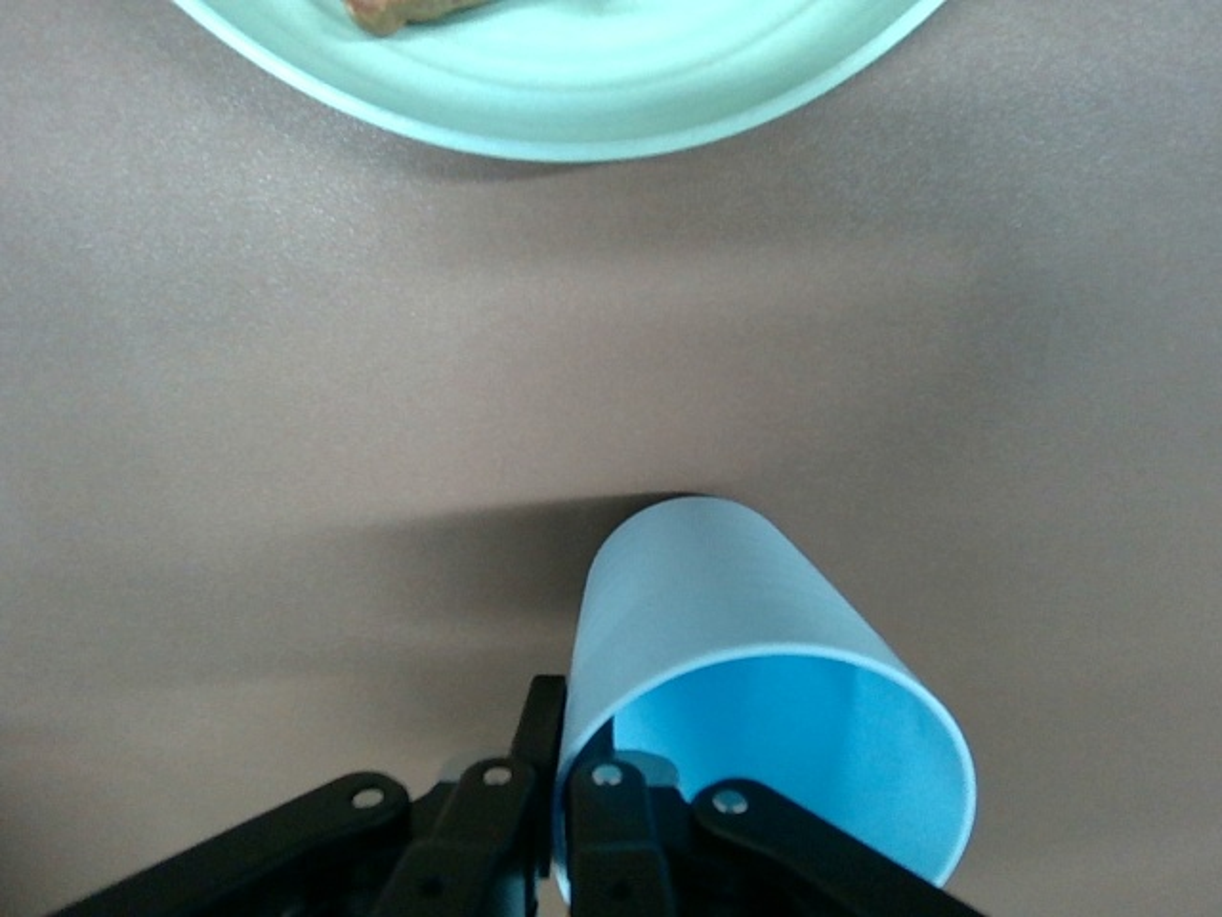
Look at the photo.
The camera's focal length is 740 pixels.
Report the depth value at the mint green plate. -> 15.1 centimeters.
